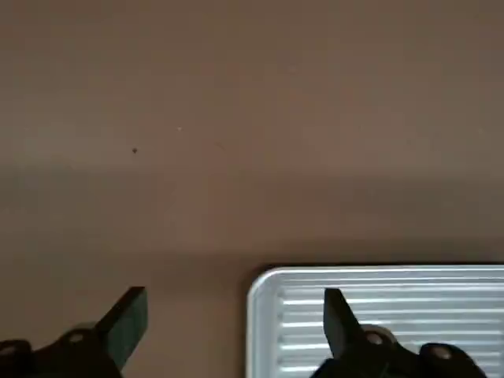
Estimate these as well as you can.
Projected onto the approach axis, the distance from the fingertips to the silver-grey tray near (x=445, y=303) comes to 10.5 cm.
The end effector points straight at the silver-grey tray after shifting 17.4 cm right and 5.9 cm down.
